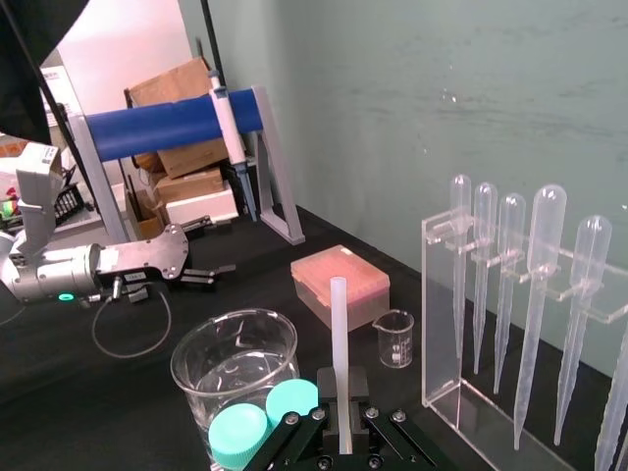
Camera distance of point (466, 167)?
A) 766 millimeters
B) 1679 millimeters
A
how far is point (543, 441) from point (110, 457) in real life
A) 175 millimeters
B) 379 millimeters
B
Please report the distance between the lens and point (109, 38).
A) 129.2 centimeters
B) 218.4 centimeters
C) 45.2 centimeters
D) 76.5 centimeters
B
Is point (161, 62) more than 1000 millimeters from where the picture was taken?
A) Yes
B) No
A
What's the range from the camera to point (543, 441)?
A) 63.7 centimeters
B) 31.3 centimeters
B
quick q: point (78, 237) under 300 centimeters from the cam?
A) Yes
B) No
A
